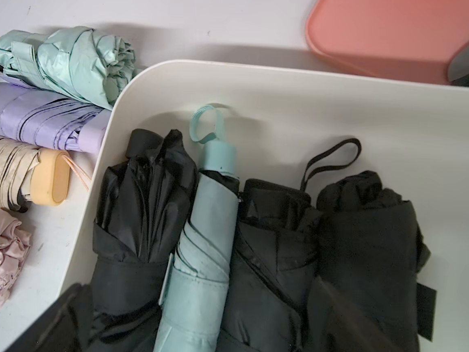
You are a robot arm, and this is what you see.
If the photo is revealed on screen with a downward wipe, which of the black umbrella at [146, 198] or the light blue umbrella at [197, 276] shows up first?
the black umbrella
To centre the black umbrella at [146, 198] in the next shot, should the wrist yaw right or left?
left
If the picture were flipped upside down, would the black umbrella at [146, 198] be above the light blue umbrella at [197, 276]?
no
